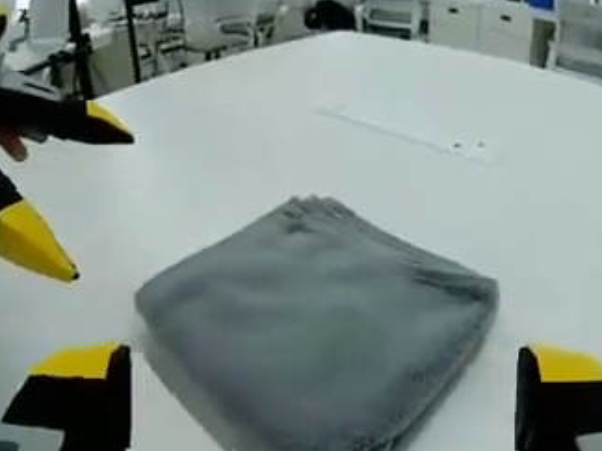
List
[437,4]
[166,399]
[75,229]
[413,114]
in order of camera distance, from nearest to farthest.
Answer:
[166,399]
[75,229]
[413,114]
[437,4]

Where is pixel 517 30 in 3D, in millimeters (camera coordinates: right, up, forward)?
(1421, 1237, 2056)

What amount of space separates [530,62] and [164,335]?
2.74 m

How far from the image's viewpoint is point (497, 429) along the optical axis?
18.9 centimetres

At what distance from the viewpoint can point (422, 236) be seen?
337 millimetres

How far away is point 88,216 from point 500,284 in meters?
0.41

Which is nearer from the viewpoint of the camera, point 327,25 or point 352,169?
point 352,169

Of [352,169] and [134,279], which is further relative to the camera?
[352,169]

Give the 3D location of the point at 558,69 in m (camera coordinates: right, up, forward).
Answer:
(1.654, 0.952, 1.983)

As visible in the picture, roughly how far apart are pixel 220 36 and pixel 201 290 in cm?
327.1

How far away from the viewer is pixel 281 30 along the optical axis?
3.37 m

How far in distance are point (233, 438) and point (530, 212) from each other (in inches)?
13.19

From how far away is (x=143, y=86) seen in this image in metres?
0.79

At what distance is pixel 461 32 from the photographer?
234.6 cm

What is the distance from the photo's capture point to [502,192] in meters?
0.39

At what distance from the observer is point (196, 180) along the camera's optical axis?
439 mm

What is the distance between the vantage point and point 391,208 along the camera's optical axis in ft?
1.23

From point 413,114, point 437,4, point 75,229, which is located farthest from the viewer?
point 437,4

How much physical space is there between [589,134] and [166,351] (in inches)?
25.30

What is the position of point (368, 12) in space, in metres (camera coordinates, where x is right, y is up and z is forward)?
(0.524, 1.639, 2.688)

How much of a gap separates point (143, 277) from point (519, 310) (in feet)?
0.98

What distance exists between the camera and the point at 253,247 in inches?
11.14

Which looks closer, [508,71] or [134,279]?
[134,279]
